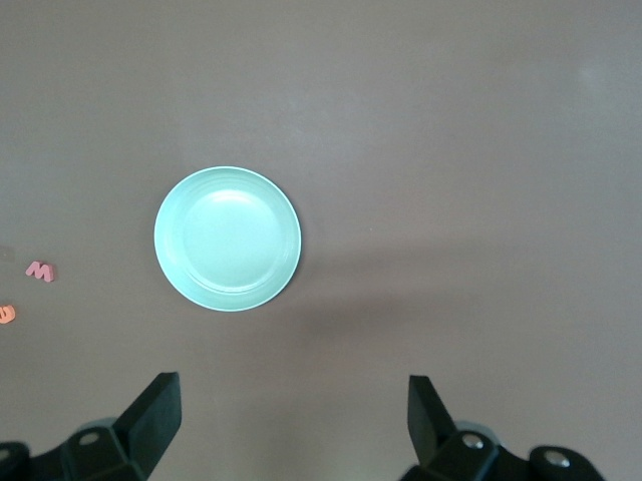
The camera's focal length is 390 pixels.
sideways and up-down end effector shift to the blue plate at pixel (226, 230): Left: 122 mm, up: 31 mm.
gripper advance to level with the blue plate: 387 mm.
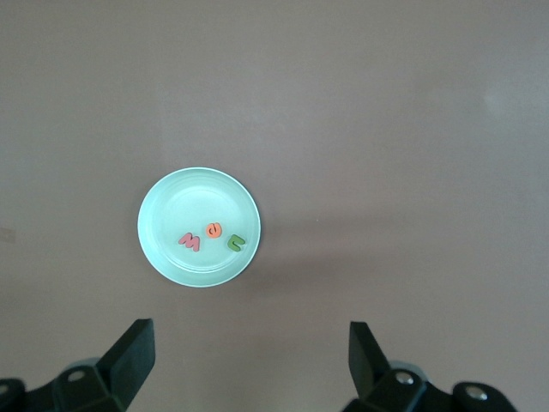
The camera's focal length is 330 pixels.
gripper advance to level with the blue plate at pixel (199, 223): 398 mm.
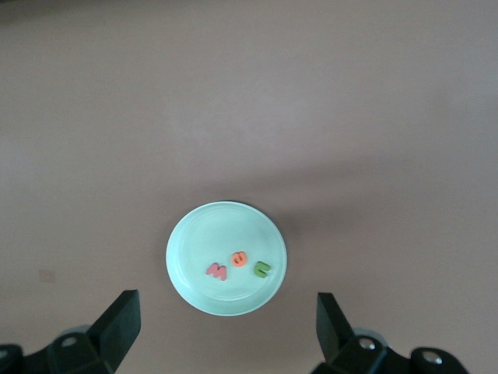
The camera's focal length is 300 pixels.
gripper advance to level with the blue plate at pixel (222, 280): 341 mm.
